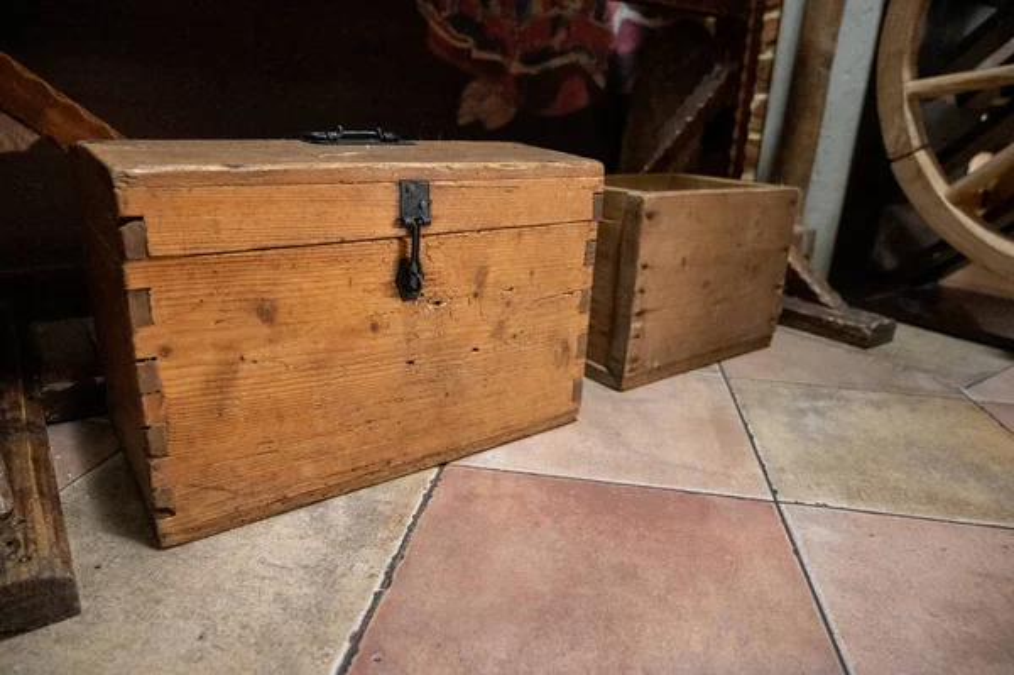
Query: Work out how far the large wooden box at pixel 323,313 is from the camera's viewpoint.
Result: It's 85.4 centimetres away.
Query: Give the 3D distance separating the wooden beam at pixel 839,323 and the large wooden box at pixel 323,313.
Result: It comes to 98.3 centimetres.
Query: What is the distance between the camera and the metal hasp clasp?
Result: I'd say 87.3 centimetres.
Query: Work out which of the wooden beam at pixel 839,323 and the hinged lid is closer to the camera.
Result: I'd say the hinged lid.
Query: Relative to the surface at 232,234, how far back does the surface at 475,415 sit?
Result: Around 22.7 centimetres, I think.
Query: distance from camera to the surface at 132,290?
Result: 75.2 centimetres.
